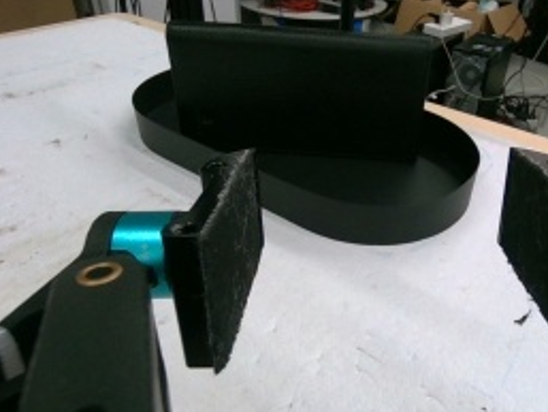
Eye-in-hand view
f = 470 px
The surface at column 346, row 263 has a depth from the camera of 269 mm.
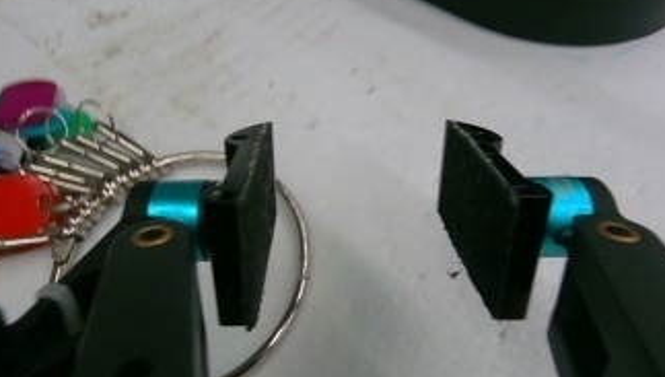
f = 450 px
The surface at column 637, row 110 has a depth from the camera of 187 mm.
